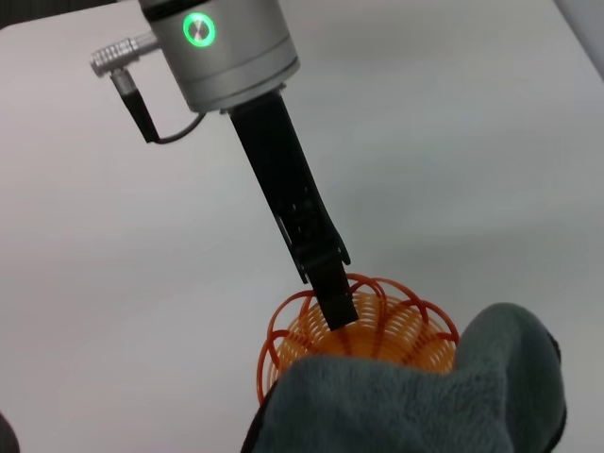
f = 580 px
the spot at (80, 74) → the spot at (88, 217) length (millimeters) = 125
the spot at (226, 196) → the spot at (236, 46) length (millimeters) = 264
the spot at (136, 135) → the spot at (511, 149) length (millimeters) = 299
camera range to the spot at (236, 46) (millimeters) = 207
the spot at (511, 149) depth (from camera) (millimeters) = 459
the spot at (107, 25) range from camera (millimeters) = 505
camera depth of the spot at (88, 217) (millimeters) = 469
